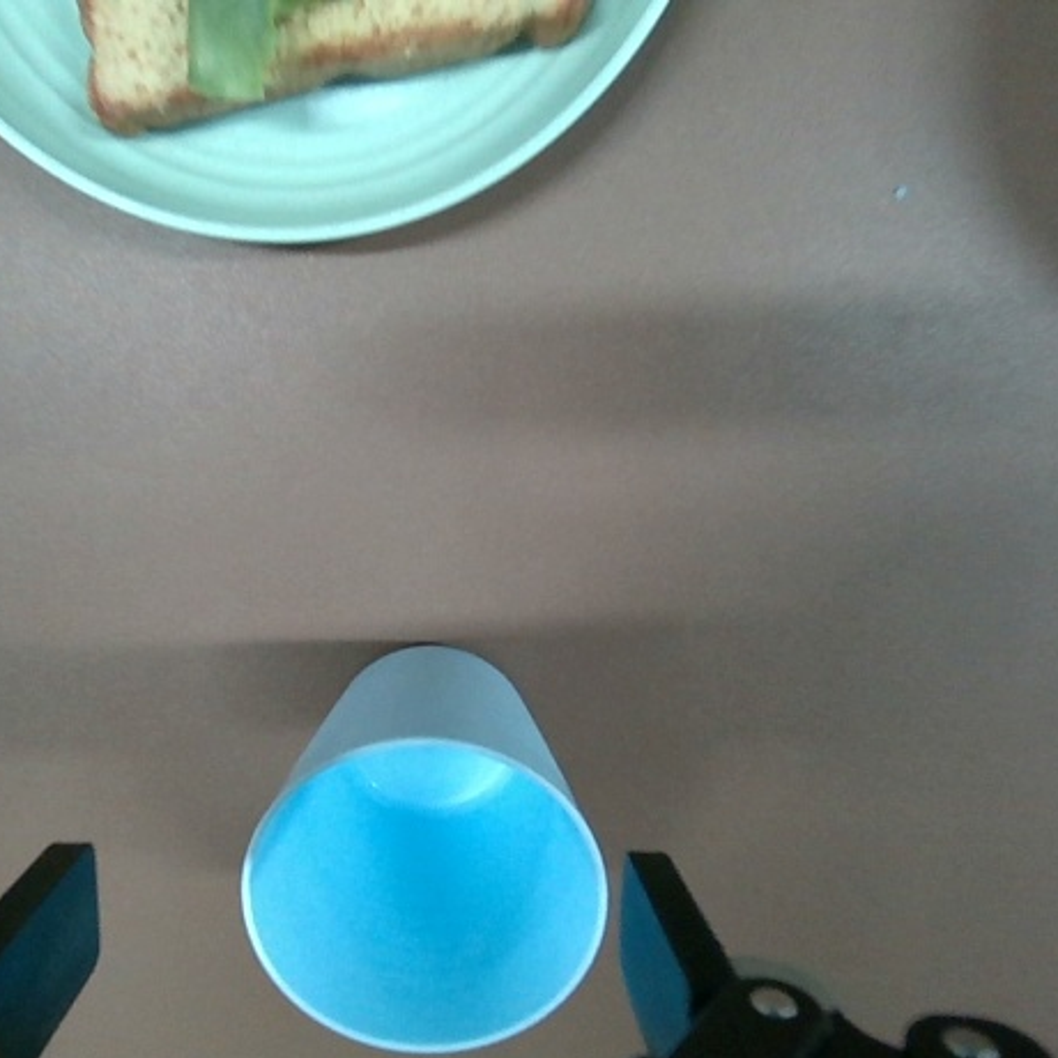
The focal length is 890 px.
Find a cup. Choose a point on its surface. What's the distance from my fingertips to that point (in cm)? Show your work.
Where the fingertips would meet: pixel (360, 898), depth ≈ 16.4 cm
Cup: pixel (426, 886), depth ≈ 24.4 cm
Forward = object depth − fingertip depth = 24.4 − 16.4 = 8.0 cm
Right of the fingertips ≈ 1.3 cm
Down from the fingertips ≈ 2.7 cm
Distance = √(forward² + right² + down²) = √(8.0² + 1.3² + 2.7²) = 8.5 cm
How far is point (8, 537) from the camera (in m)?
0.26
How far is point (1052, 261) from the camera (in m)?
0.23
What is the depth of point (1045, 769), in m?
0.26
